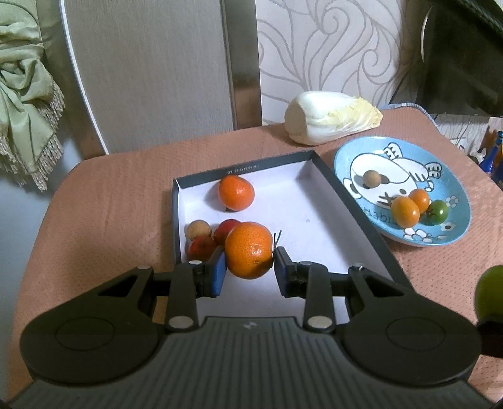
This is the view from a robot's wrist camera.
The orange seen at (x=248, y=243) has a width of 3 centimetres.
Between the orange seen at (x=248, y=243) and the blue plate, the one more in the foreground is the orange.
